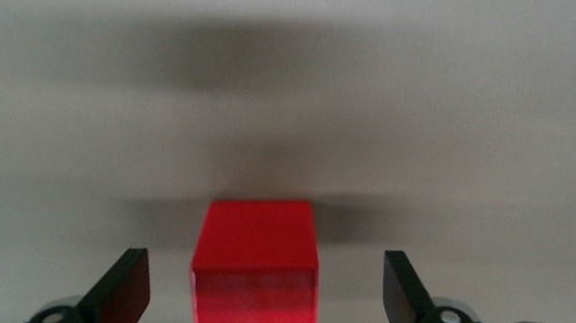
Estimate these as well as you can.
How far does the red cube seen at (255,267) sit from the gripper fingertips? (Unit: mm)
26 millimetres
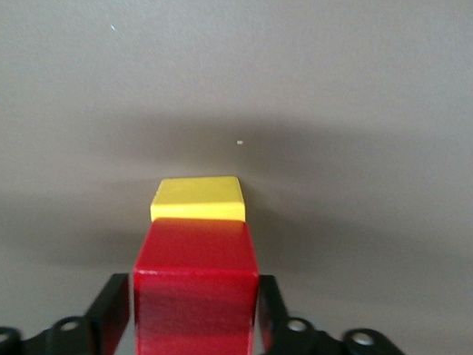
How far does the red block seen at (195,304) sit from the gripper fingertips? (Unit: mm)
31 millimetres
